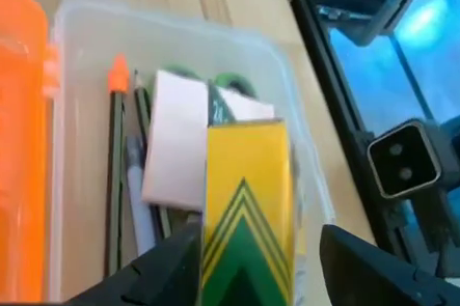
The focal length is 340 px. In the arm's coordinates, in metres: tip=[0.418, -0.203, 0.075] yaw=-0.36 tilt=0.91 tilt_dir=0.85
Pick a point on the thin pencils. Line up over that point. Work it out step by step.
Thin pencils: at (117, 171)
Spot straight below the gripper: (262, 242)
Error right in the picture ≈ -0.045 m
Error up in the picture ≈ 0.048 m
Picture right, in the arm's axes = (cos(yaw), sin(yaw)) = (cos(-0.36), sin(-0.36)) = (0.936, -0.352)
Picture up, in the arm's axes = (-sin(yaw), cos(yaw)) = (0.352, 0.936)
Move = error right * picture right + error up * picture up = -0.045 * (0.936, -0.352) + 0.048 * (0.352, 0.936) = (-0.025, 0.061) m
New position = tip + move = (0.418, -0.203) + (-0.025, 0.061) = (0.393, -0.142) m
Distance to move = sqrt((-0.025)^2 + 0.061^2) = 0.066 m
Lined up before the move (within 0.02 m)? 0.066 >= 0.02, so no
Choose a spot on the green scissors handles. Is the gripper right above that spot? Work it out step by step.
Green scissors handles: at (228, 82)
Spot straight below the gripper: (262, 242)
Error right in the picture ≈ 0.012 m, after correcting for the viewing angle (in raw pixels, the point is left of the landing spot)
Error up in the picture ≈ 0.125 m
Picture right, in the arm's axes = (cos(yaw), sin(yaw)) = (cos(-0.36), sin(-0.36)) = (0.936, -0.352)
Picture up, in the arm's axes = (-sin(yaw), cos(yaw)) = (0.352, 0.936)
Move = error right * picture right + error up * picture up = 0.012 * (0.936, -0.352) + 0.125 * (0.352, 0.936) = (0.055, 0.113) m
New position = tip + move = (0.418, -0.203) + (0.055, 0.113) = (0.473, -0.090) m
Distance to move = sqrt(0.055^2 + 0.113^2) = 0.126 m
Lined up (within 0.02 m)? 0.126 >= 0.02, so no
